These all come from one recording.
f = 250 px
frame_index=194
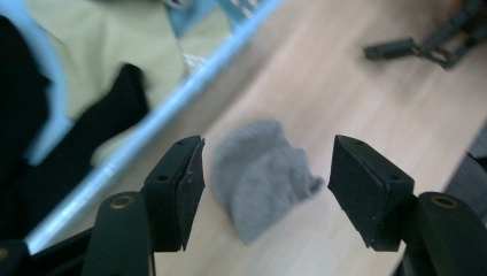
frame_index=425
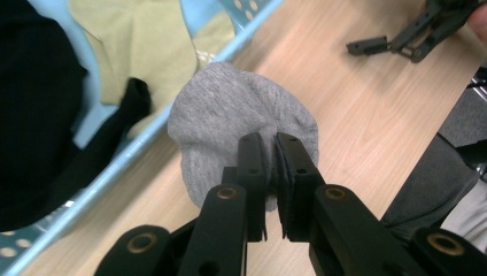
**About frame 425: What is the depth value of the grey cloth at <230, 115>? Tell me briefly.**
10.5 centimetres or so.

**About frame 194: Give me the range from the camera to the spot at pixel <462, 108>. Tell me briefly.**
26.8 centimetres or so.

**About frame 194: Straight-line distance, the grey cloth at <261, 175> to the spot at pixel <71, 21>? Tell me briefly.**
18.3 centimetres or so.

